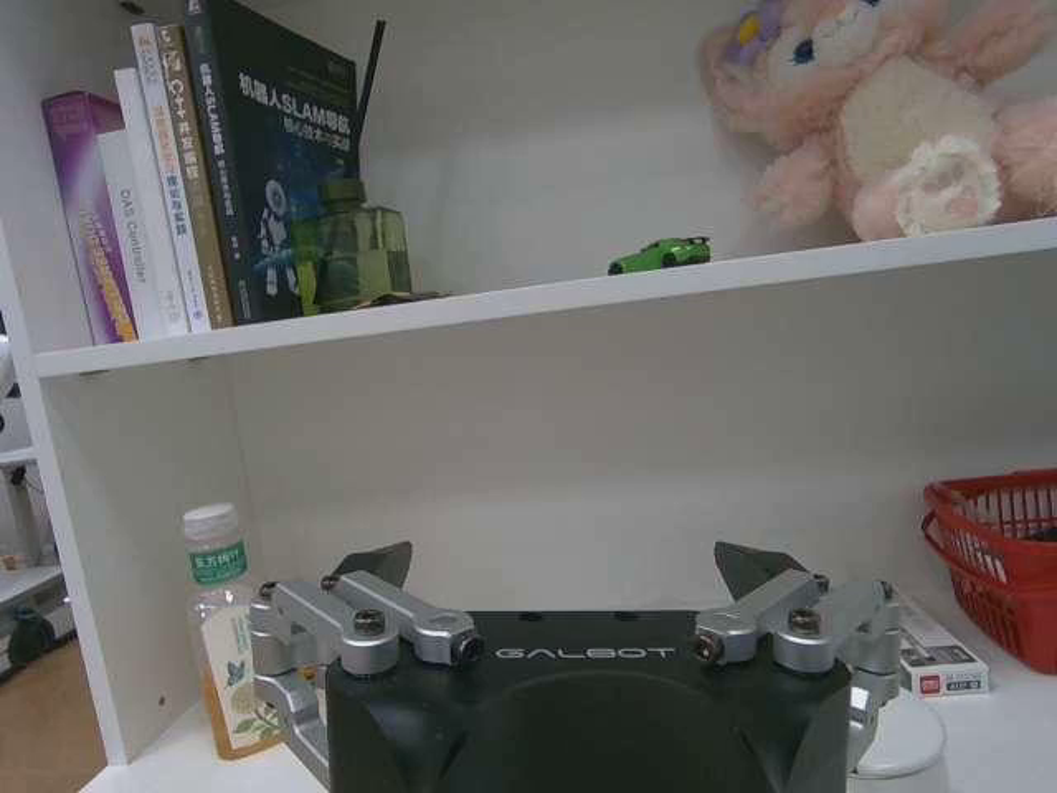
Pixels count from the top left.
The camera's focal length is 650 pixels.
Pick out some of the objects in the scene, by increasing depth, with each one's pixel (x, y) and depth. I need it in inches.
1. white round container: [905, 755], 12.3 in
2. green toy car: [676, 251], 18.5 in
3. book: [144, 35], 19.4 in
4. red plastic basket: [996, 537], 19.7 in
5. white box: [933, 663], 19.7 in
6. book: [200, 205], 20.0 in
7. pink plush toy: [882, 118], 20.0 in
8. book: [75, 123], 20.4 in
9. book: [162, 260], 20.5 in
10. book: [126, 208], 20.6 in
11. book: [276, 108], 21.9 in
12. green glass bottle: [355, 253], 22.0 in
13. white box: [60, 618], 100.3 in

